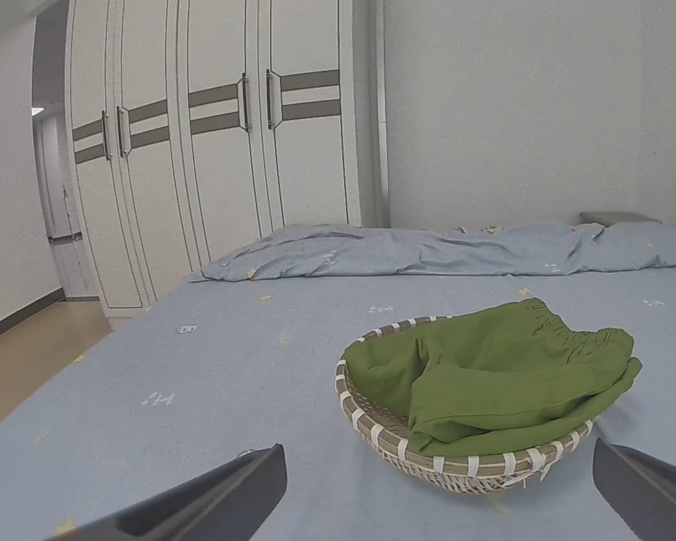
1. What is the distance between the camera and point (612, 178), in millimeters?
About 1499 mm.
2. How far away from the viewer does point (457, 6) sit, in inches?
About 57.4 in.
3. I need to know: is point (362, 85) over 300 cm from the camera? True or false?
False.
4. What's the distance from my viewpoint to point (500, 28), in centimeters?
About 143.7 cm.
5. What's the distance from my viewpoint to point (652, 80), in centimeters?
About 116.5 cm.
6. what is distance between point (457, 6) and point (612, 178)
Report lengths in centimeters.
About 133.6 cm.
